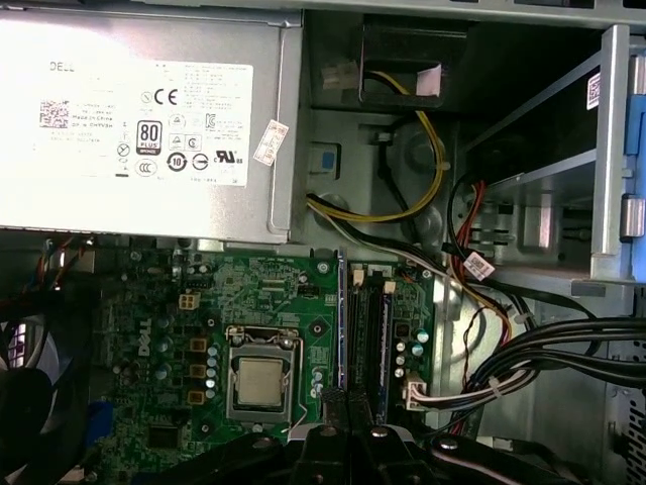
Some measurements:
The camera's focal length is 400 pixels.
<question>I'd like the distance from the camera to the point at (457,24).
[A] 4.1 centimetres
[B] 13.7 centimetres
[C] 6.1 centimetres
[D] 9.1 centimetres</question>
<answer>B</answer>
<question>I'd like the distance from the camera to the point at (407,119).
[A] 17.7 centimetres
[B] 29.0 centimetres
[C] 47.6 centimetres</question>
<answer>B</answer>
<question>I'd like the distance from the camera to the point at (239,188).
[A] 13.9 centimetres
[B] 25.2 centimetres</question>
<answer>A</answer>
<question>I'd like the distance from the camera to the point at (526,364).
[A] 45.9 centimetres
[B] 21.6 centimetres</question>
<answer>B</answer>
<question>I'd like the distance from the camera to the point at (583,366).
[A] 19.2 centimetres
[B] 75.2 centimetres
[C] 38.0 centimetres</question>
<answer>A</answer>
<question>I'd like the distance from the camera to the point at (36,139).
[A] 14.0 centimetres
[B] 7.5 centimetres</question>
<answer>A</answer>
